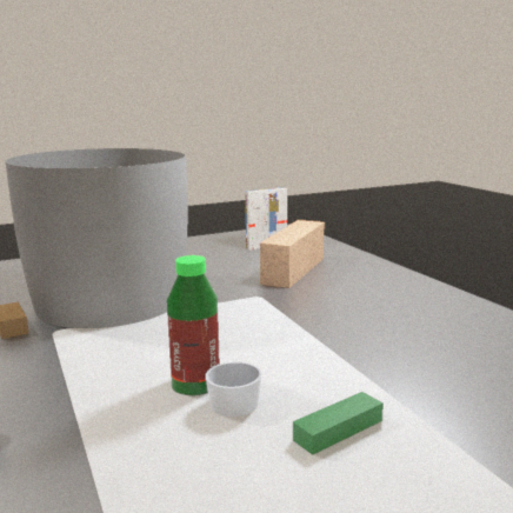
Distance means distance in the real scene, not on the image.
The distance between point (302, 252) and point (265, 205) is 20.2 cm.
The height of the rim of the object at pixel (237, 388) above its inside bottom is 2.8 cm.
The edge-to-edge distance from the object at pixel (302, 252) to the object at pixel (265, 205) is 8.3 cm.
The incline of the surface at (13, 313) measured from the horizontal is 2°.
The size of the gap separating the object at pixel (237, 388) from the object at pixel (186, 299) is 0.9 cm.
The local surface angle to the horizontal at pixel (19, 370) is 0°.
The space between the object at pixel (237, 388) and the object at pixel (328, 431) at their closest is 6.0 cm.
